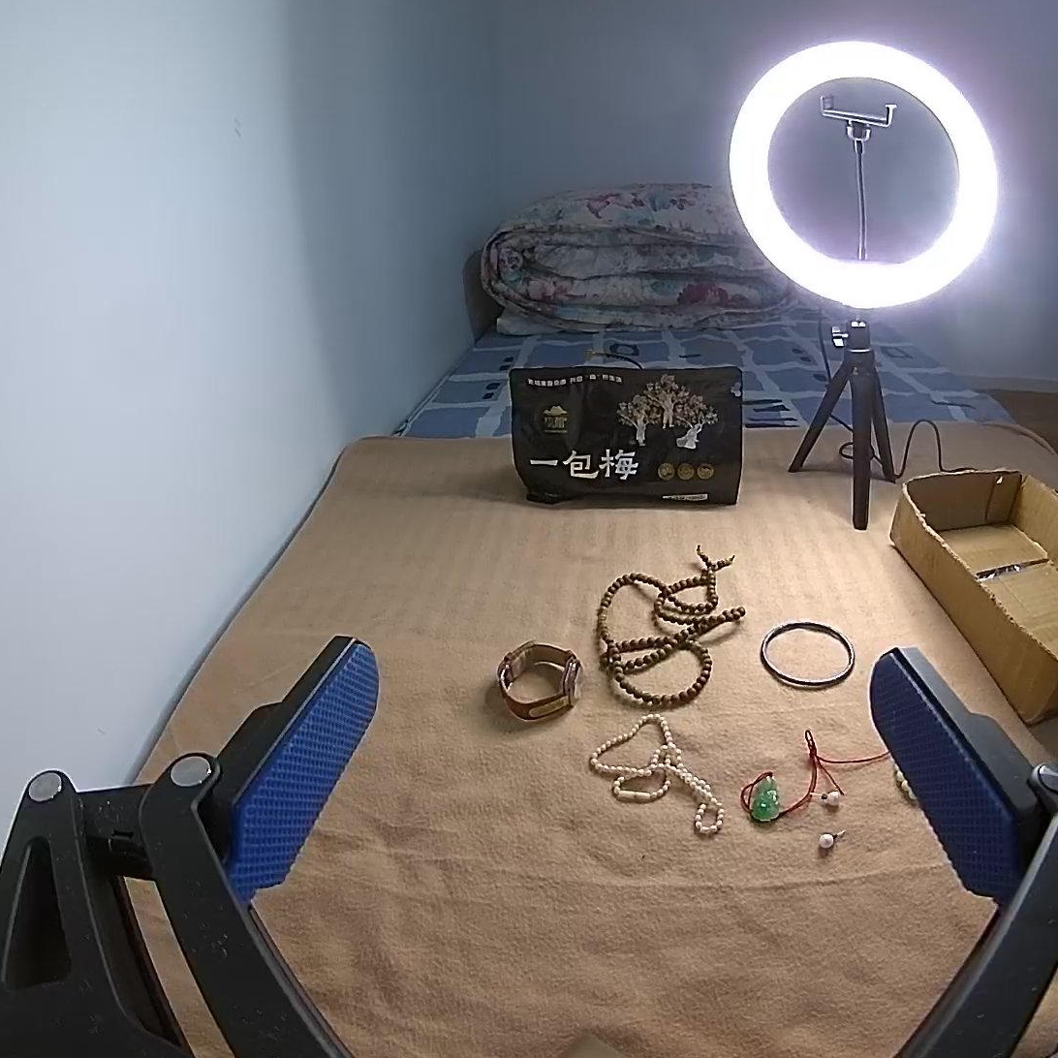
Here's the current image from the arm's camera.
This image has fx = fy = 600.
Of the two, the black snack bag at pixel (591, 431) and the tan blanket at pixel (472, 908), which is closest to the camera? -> Looks like the tan blanket.
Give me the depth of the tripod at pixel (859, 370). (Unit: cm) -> It's roughly 55.8 cm from the lens.
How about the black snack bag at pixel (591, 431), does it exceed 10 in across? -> Nope.
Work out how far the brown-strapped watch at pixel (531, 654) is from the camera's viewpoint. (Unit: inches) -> The camera is 16.3 in from the brown-strapped watch at pixel (531, 654).
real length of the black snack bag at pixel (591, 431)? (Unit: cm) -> Best guess, 23.2 cm.
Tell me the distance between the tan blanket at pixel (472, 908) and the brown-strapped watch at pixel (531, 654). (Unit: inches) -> 7.6 in or so.
